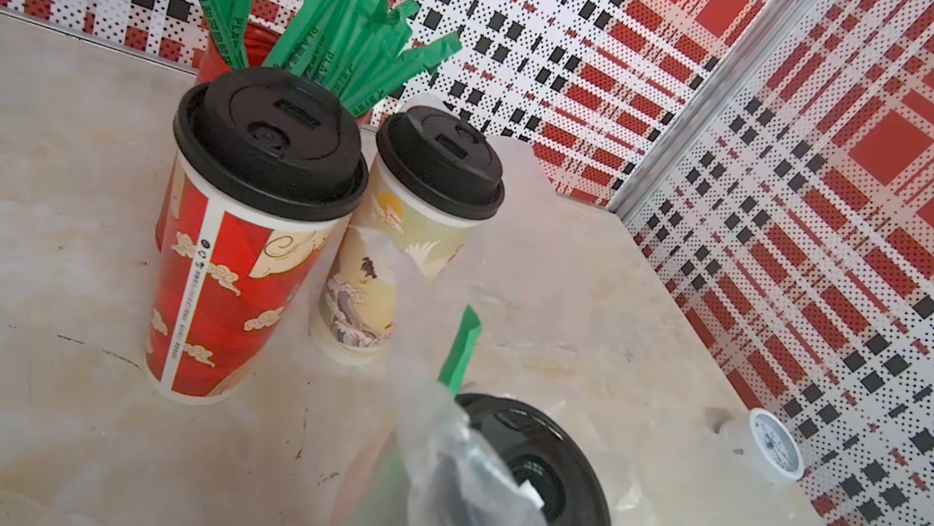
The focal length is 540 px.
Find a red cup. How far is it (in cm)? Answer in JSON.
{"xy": [271, 175], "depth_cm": 23.1}
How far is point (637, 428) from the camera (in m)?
0.558
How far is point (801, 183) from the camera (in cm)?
78.1
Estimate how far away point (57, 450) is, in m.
0.275
